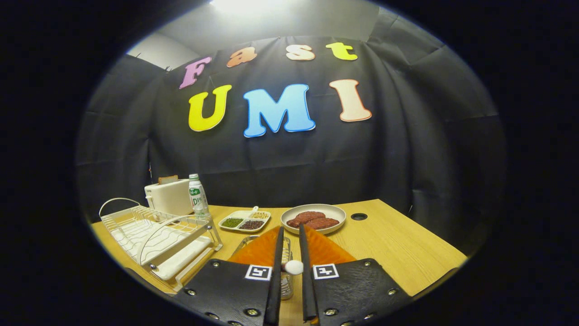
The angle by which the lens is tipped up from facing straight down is 88°.
